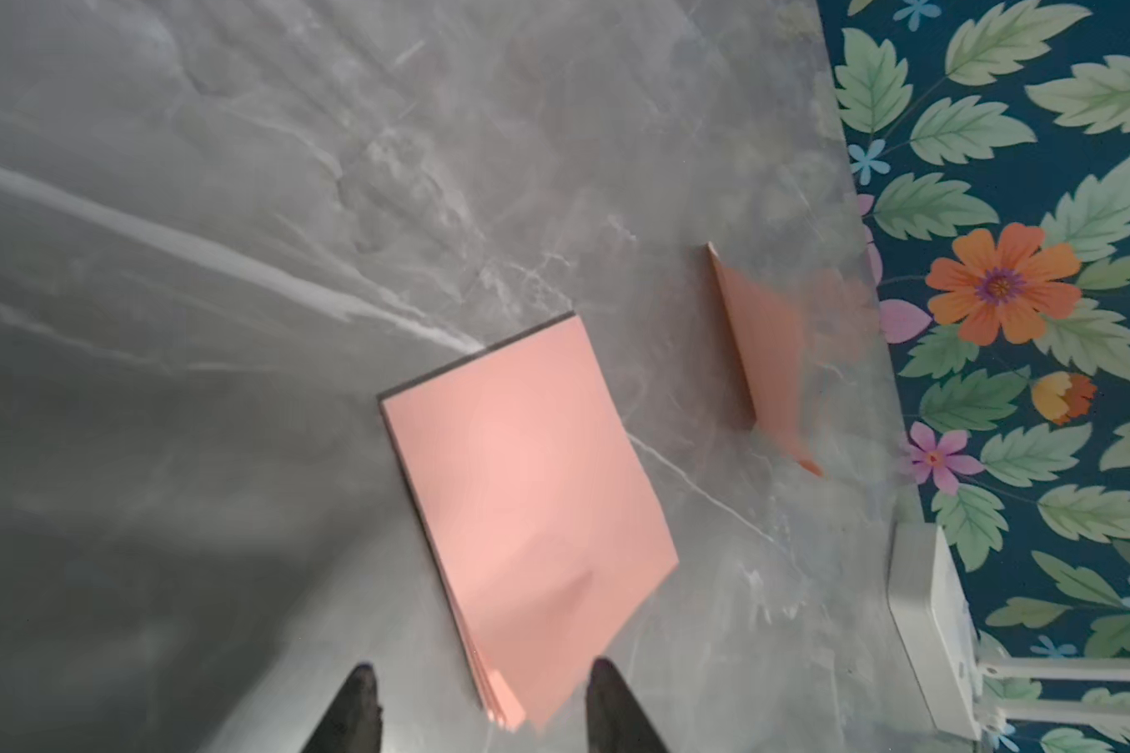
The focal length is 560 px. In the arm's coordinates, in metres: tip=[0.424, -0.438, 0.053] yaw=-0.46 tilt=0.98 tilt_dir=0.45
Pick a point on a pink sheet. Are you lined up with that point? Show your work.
Pink sheet: pixel (533, 490)
Where the gripper would land, going straight down: (494, 688)
Gap right in the picture: about 0.035 m
Gap up in the picture: about 0.032 m
Picture right, in the arm's axes = (cos(yaw), sin(yaw)) = (cos(-0.46), sin(-0.46)) = (0.896, -0.444)
Picture up, in the arm's axes = (-sin(yaw), cos(yaw)) = (0.444, 0.896)
Move = gap right * picture right + gap up * picture up = 0.035 * (0.896, -0.444) + 0.032 * (0.444, 0.896) = (0.046, 0.013) m
Target = tip + move = (0.424, -0.438) + (0.046, 0.013) = (0.470, -0.425) m
Distance to move = sqrt(0.046^2 + 0.013^2) = 0.048 m
Lined up (within 0.02 m)? 0.048 >= 0.02, so no
